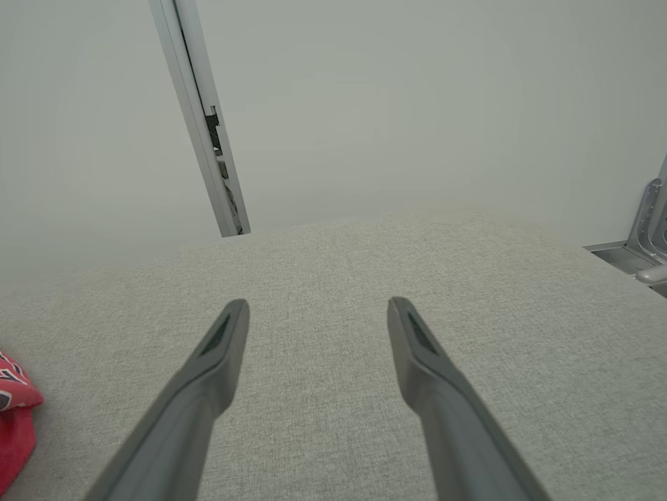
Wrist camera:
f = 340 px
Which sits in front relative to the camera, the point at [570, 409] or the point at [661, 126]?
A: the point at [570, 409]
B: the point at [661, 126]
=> A
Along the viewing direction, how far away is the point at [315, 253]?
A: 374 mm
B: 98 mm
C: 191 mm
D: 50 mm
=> A
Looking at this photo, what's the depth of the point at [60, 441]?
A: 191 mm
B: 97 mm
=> A
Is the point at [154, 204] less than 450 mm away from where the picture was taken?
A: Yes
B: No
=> B
